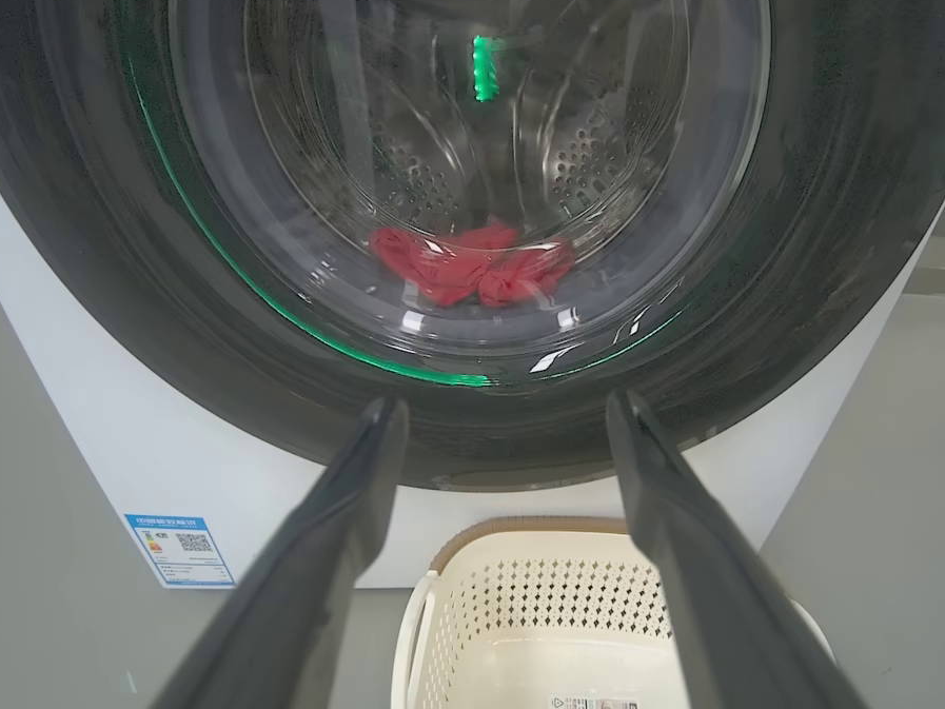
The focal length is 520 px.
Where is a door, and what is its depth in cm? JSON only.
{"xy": [60, 215], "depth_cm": 25.0}
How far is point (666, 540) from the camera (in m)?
0.074
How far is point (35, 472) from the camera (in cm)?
62.7
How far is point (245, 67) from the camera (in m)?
0.288
